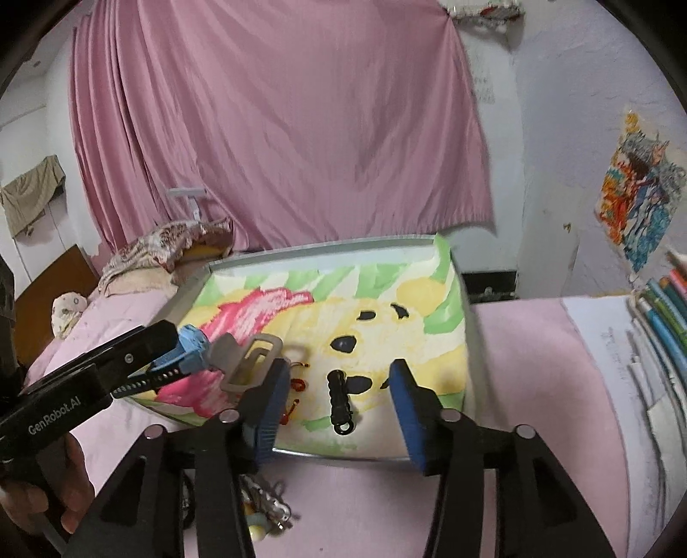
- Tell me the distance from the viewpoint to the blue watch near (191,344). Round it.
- About 21 cm
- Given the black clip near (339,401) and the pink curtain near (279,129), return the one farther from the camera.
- The pink curtain
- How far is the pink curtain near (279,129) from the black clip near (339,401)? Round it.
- About 115 cm
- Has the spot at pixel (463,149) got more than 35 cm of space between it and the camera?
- Yes
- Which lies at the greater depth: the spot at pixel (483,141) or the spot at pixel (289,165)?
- The spot at pixel (289,165)
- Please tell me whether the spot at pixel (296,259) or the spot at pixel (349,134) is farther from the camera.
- The spot at pixel (349,134)
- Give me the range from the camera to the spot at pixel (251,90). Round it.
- About 83 cm
